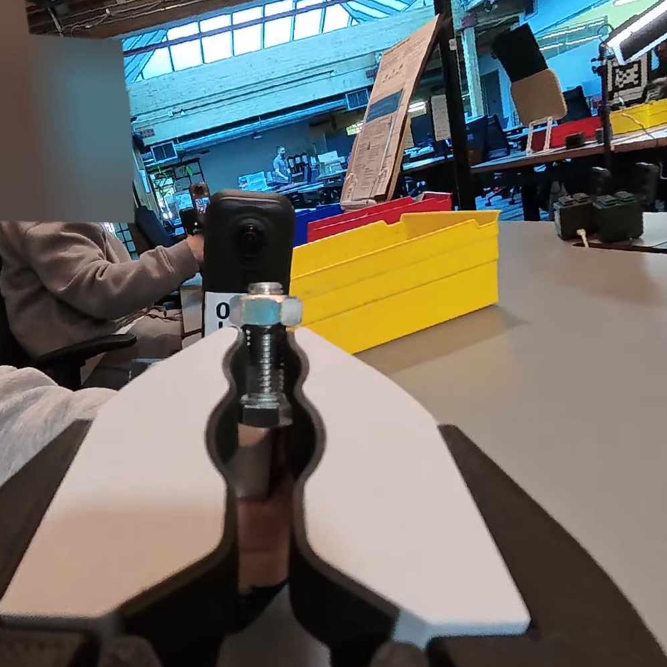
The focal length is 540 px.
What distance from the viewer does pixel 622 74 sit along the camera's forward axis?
2734 mm

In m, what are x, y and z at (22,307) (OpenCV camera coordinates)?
(-0.635, -0.048, 1.018)

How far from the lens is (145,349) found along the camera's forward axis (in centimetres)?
113.1

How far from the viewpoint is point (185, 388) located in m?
0.101

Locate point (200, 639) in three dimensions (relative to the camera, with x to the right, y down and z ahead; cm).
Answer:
(-1.9, 4.4, 7.2)

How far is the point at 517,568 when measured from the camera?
0.073m

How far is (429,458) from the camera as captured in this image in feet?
0.298

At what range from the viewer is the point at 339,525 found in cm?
7.6

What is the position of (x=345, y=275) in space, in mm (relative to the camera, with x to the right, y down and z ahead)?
(7, -55, 554)

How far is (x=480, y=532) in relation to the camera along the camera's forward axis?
78mm

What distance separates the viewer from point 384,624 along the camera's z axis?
0.214 ft

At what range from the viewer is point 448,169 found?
14.940 ft
